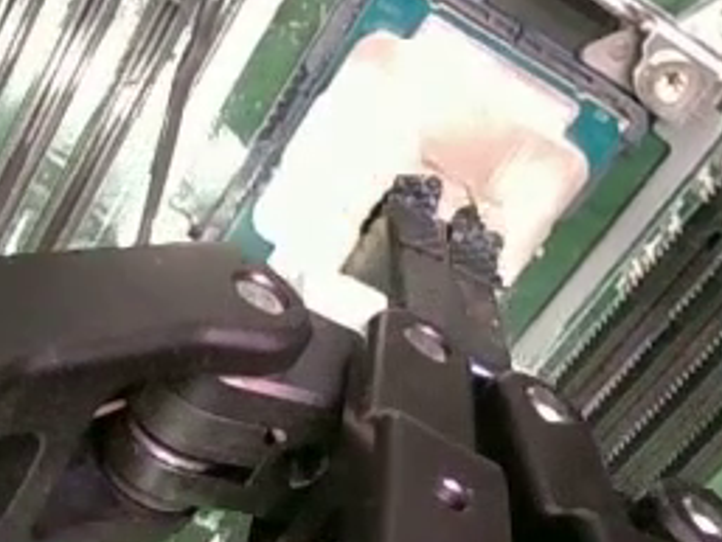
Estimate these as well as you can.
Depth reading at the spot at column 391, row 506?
85 mm.
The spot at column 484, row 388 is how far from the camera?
126 mm.
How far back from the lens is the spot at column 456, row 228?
160 mm.
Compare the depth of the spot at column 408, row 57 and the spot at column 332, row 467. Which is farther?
The spot at column 408, row 57.
